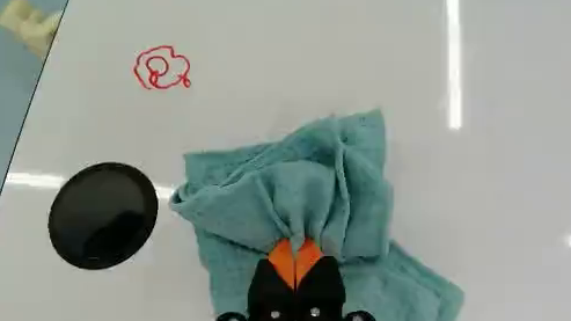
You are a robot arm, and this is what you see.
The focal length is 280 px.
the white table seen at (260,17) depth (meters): 0.273
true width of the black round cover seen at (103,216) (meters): 0.091
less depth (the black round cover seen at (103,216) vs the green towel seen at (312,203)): green towel
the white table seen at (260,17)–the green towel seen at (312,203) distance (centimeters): 21.8
